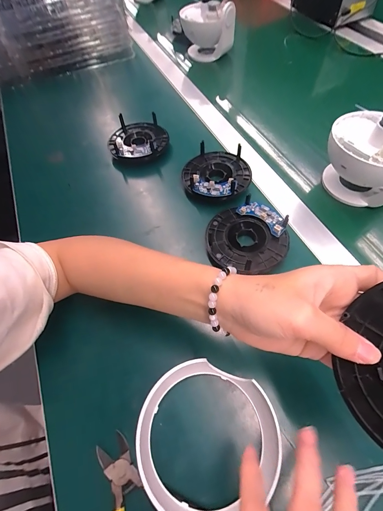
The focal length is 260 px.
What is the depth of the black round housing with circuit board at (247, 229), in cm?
32.9
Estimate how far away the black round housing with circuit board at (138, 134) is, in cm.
43.9
